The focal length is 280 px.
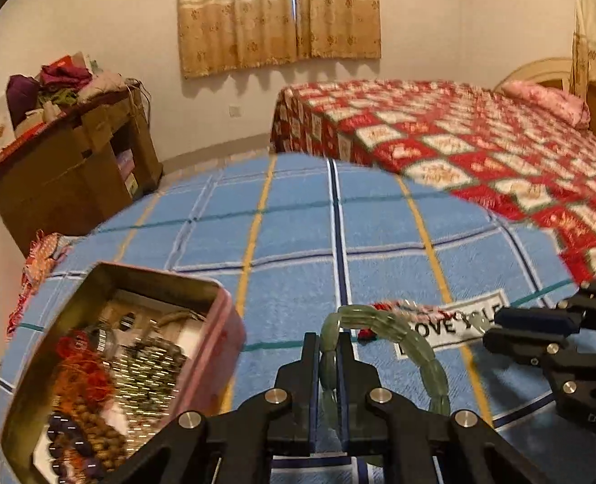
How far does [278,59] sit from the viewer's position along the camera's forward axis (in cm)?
169.2

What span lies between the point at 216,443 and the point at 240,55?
209.3 centimetres

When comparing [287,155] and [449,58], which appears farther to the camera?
[449,58]

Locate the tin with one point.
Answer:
(212, 301)

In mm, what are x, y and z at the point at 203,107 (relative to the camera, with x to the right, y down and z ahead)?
(-720, -1012, 1834)

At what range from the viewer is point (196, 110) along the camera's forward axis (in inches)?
72.02

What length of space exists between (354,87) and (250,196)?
37.01 inches

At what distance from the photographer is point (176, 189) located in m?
0.36

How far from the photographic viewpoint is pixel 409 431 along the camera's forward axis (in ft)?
0.18

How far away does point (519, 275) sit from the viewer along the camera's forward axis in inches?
6.71

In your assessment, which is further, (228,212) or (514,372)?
(228,212)

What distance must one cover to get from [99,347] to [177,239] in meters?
0.14

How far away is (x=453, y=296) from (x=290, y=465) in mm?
162

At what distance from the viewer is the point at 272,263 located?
0.762 ft

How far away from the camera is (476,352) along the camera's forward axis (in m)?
0.15

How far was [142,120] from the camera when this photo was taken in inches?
62.04

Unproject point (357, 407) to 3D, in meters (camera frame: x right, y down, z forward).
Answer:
(0.017, 0.048, 0.070)

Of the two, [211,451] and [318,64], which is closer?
[211,451]
